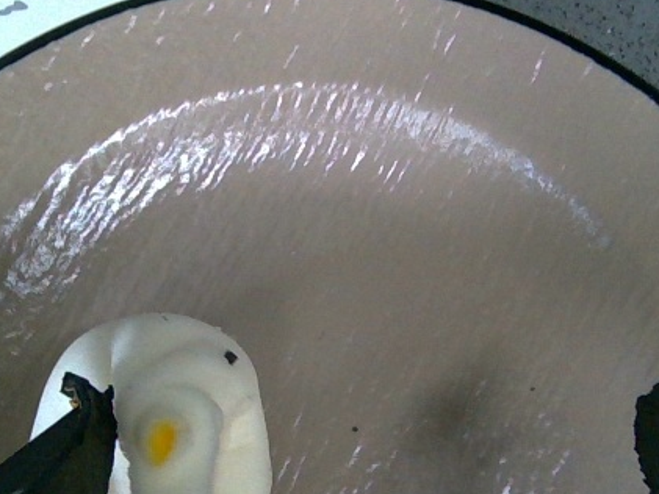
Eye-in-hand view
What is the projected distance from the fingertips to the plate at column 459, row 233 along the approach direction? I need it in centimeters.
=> 6.7 centimeters
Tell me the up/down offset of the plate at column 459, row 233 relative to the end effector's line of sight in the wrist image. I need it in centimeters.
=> up 0.2 centimeters
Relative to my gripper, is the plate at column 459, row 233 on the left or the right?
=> right
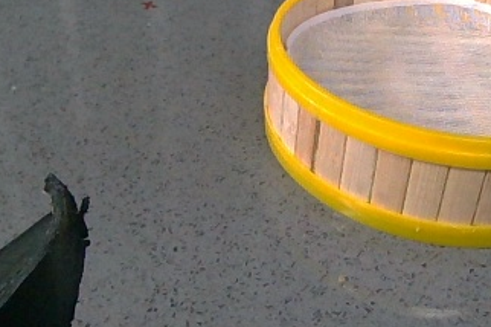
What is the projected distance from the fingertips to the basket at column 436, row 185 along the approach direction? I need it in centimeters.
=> 15.8 centimeters
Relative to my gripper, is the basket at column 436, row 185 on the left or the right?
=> right
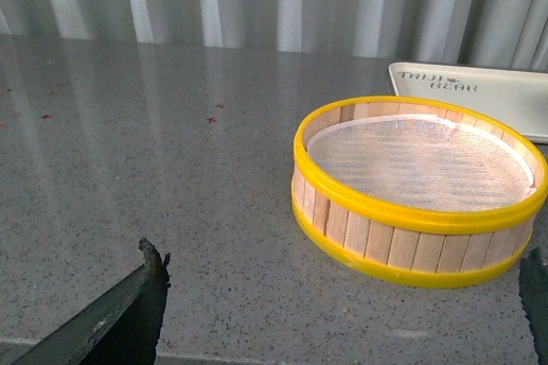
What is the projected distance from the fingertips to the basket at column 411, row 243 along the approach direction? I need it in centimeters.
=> 15.8 centimeters
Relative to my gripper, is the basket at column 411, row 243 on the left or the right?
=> right
